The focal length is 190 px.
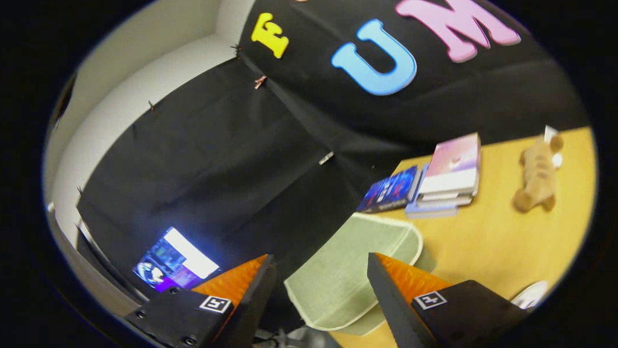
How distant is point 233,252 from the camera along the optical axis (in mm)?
988

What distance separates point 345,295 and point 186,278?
2.830 ft

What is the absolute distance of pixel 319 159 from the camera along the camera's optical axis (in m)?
1.196

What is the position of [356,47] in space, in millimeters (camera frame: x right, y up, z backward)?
(171, 571, -572)

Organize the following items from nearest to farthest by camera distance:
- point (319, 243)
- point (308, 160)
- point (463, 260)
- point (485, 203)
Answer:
point (463, 260) → point (485, 203) → point (319, 243) → point (308, 160)

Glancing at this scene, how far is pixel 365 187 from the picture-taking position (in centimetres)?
115.2

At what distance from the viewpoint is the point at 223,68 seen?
122.0cm

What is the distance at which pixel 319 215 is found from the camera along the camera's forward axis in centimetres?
110.3

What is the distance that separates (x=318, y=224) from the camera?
3.568 ft

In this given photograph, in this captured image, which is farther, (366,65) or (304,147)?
(304,147)

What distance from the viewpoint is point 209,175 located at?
1049 millimetres

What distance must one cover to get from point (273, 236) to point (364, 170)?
28.14 inches

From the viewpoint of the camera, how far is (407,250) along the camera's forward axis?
10.83 inches

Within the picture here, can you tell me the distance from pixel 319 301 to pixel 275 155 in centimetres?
99.5

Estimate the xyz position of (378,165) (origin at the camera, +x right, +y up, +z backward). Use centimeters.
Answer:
(39.8, 6.1, -103.8)

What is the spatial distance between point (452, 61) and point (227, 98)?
4.383 ft

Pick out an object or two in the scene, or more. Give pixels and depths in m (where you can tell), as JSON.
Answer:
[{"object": "wooden table", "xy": [504, 242]}, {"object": "brown plush toy", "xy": [538, 174]}, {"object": "dark blue book", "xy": [390, 189], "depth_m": 0.635}, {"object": "lit screen", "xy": [175, 262], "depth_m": 0.674}, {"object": "pale green mat", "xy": [346, 271], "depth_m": 0.305}]

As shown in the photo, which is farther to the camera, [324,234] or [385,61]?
[324,234]
